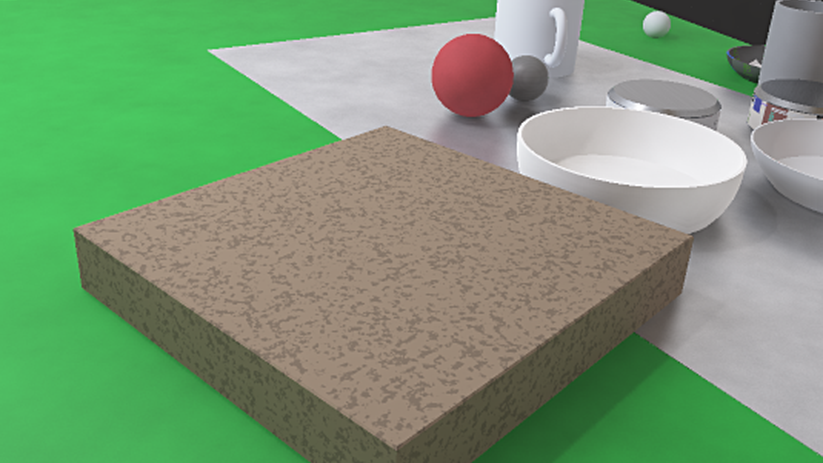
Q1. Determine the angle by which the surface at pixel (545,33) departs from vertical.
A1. around 1 degree

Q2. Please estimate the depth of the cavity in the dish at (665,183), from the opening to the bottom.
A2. around 3.4 cm

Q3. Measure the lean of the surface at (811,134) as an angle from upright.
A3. around 30 degrees

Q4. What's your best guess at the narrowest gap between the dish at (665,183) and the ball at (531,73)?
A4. around 10.8 cm

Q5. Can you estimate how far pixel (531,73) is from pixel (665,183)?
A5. around 18.1 cm

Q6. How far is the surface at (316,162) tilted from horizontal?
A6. around 0 degrees

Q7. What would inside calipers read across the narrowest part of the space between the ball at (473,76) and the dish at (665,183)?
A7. around 7.2 cm

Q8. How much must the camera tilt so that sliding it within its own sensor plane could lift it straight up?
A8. around 27 degrees

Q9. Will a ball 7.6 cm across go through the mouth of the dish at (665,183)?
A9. yep

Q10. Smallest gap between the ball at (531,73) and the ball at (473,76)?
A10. around 1.5 cm

